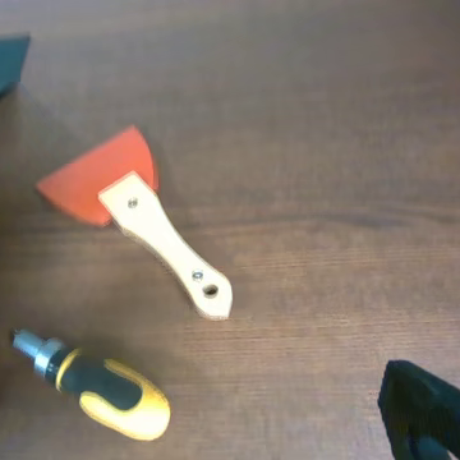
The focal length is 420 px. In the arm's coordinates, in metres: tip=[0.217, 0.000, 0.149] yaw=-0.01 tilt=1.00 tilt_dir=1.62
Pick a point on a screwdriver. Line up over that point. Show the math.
Screwdriver: at (123, 401)
Where the gripper would land: (207, 445)
Gap right in the image ≈ -0.042 m
Gap up in the image ≈ 0.018 m
Image right, in the arm's axes = (cos(yaw), sin(yaw)) = (cos(-0.01), sin(-0.01)) = (1.000, -0.010)
Image up, in the arm's axes = (-sin(yaw), cos(yaw)) = (0.010, 1.000)
Move = gap right · image right + gap up · image up = -0.042 · (1.000, -0.010) + 0.018 · (0.010, 1.000) = (-0.042, 0.018) m
New position = tip + move = (0.217, 0.000) + (-0.042, 0.018) = (0.175, 0.018) m
Length of the move = √((-0.042)² + 0.018²) = 0.046 m
Already lined up (within 0.02 m)? 0.046 ≥ 0.02, so no
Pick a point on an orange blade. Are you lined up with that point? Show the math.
Orange blade: at (72, 187)
Where the gripper would land: (207, 445)
Gap right in the image ≈ -0.102 m
Gap up in the image ≈ 0.181 m
Image right, in the arm's axes = (cos(yaw), sin(yaw)) = (cos(-0.01), sin(-0.01)) = (1.000, -0.010)
Image up, in the arm's axes = (-sin(yaw), cos(yaw)) = (0.010, 1.000)
Move = gap right · image right + gap up · image up = -0.102 · (1.000, -0.010) + 0.181 · (0.010, 1.000) = (-0.100, 0.182) m
New position = tip + move = (0.217, 0.000) + (-0.100, 0.182) = (0.117, 0.182) m
Length of the move = √((-0.100)² + 0.182²) = 0.208 m
Lined up (within 0.02 m)? 0.208 ≥ 0.02, so no
